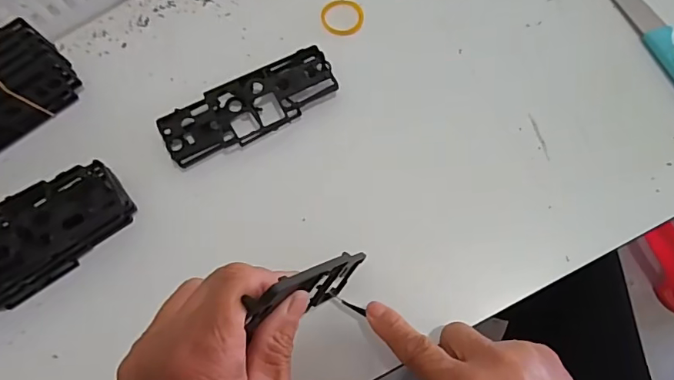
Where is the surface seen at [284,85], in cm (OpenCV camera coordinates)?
(-3.4, -7.3, 35.4)

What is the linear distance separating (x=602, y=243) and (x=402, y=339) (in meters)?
0.15

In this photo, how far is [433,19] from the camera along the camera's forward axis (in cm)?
37.2

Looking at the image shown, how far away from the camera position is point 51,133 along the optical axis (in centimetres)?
37.6

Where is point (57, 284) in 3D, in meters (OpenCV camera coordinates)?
(-0.175, 0.062, 0.339)

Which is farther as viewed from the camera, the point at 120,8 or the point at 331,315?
the point at 120,8

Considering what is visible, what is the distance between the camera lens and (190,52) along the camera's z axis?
0.39 m

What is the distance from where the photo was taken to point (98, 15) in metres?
0.40

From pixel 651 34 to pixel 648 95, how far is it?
50 millimetres

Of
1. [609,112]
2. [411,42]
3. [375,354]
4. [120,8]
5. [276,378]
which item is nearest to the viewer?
[276,378]

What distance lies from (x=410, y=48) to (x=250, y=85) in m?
0.12

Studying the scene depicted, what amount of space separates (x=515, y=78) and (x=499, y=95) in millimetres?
19

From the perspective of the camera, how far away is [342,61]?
368 mm

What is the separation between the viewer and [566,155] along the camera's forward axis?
32.0 centimetres

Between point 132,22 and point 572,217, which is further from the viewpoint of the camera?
point 132,22

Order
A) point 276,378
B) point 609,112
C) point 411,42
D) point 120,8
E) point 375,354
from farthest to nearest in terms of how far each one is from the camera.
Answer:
1. point 120,8
2. point 411,42
3. point 609,112
4. point 375,354
5. point 276,378

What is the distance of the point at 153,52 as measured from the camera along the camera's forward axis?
39.4 cm

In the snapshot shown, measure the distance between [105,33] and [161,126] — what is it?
4.16 inches

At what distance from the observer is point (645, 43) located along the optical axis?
33.6cm

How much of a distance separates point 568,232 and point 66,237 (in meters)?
0.31

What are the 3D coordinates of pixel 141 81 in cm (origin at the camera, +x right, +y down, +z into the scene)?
(-13.7, -7.7, 38.4)

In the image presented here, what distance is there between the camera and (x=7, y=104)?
14.22 inches

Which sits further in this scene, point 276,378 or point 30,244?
point 30,244
